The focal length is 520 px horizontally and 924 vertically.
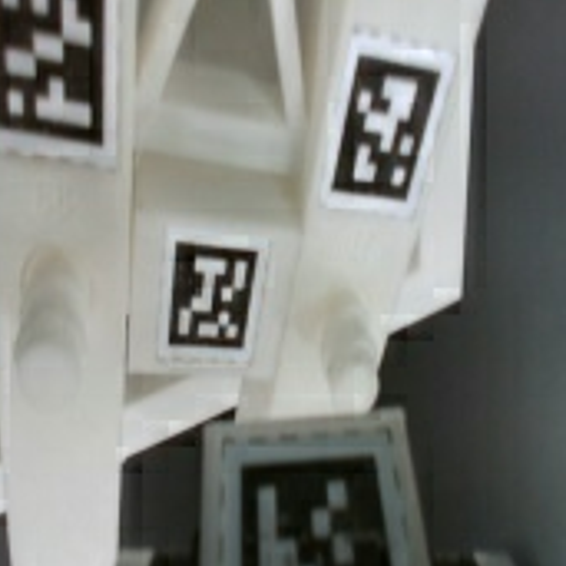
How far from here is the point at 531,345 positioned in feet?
1.08

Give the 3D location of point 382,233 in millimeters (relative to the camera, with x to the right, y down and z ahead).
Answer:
(25, -7, 131)

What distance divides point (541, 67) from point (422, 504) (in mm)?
201

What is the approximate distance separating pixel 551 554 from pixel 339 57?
0.44m

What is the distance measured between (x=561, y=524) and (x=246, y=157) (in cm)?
41.1

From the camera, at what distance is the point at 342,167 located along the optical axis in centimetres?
12.1

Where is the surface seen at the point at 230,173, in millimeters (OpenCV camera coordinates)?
(-13, -15, 124)

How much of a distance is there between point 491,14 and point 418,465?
188 mm

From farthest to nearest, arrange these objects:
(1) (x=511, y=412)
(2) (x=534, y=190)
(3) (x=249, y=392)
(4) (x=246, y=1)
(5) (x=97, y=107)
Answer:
(1) (x=511, y=412)
(2) (x=534, y=190)
(3) (x=249, y=392)
(4) (x=246, y=1)
(5) (x=97, y=107)

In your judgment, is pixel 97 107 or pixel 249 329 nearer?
pixel 97 107

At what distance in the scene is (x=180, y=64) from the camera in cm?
12.1

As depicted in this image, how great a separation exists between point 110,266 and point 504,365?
11.09 inches

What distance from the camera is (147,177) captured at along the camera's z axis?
0.387ft

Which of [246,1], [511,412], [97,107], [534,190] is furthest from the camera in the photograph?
[511,412]

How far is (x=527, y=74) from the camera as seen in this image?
0.25 m

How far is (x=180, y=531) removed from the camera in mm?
344

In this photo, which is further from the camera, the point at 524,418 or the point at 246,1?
the point at 524,418

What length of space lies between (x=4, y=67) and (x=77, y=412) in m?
0.06

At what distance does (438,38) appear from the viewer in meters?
0.11

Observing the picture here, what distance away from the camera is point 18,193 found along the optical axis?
10.8 centimetres

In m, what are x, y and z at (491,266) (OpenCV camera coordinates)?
(0.117, -0.005, 0.295)

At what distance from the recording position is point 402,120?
11.9cm
